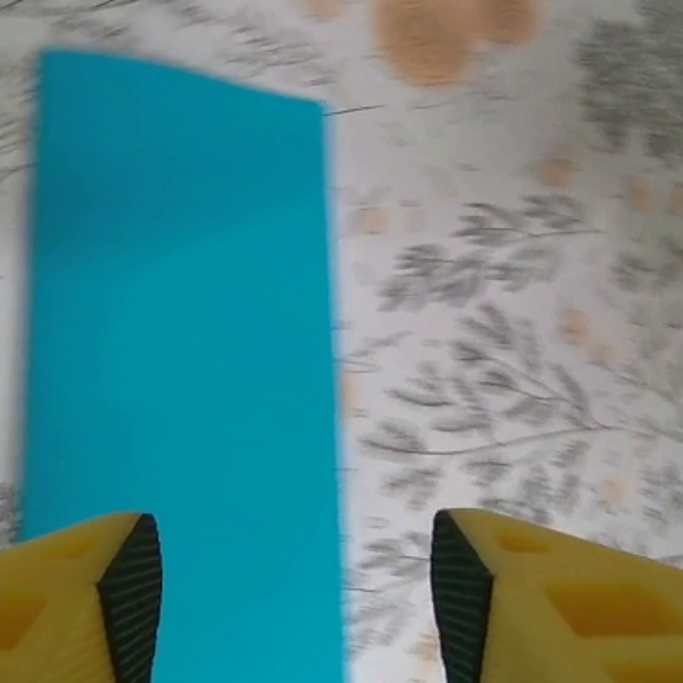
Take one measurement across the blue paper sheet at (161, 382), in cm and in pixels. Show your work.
True size ≈ 9.4 cm
Endpoints: (29, 386), (332, 378)
Size in pixels = sqrt((332 - 29)^2 + (386 - 378)^2) = 303 px
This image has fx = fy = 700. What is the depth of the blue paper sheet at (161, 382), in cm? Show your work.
Depth = focal length * true size / size in pixels = 700 * 9.4 / 303 = 21.7 cm
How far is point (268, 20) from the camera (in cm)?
23.2
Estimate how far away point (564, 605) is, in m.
0.069
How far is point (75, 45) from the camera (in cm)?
20.5
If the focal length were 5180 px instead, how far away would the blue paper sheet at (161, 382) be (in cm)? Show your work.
Depth = focal length * true size / size in pixels = 5180 * 9.4 / 303 = 160.7 cm
